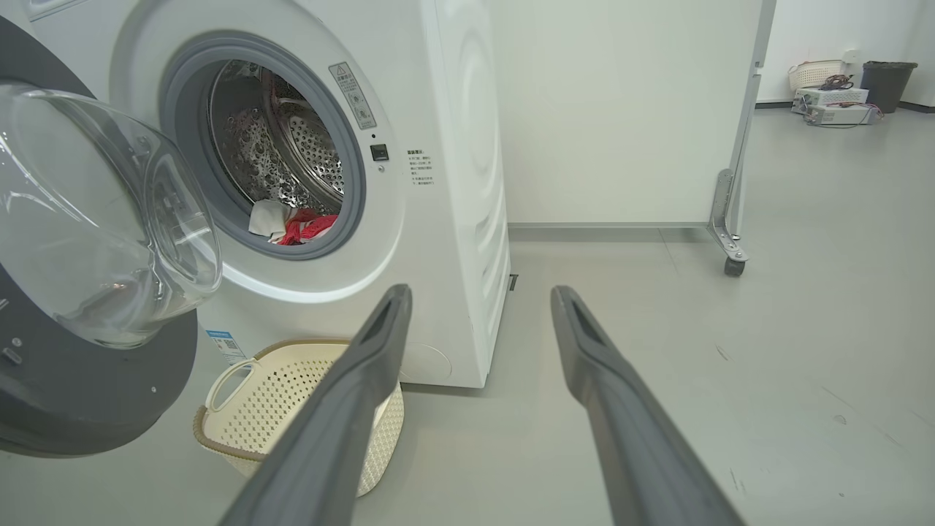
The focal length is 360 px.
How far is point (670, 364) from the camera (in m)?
0.707
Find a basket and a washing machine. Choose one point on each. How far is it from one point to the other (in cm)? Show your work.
Basket: at (809, 74), depth ≈ 224.9 cm
Washing machine: at (319, 99), depth ≈ 43.6 cm
Difference in the image plane ≈ 270.7 cm
Depth difference = 224.9 - 43.6 = 181.3 cm
Straight-line distance = √(difference in the image plane² + depth difference²) = √(270.7² + 181.3²) = 325.8 cm
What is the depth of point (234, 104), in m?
0.591
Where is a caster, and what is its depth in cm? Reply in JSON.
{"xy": [732, 265], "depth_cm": 90.3}
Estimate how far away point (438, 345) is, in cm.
62.4
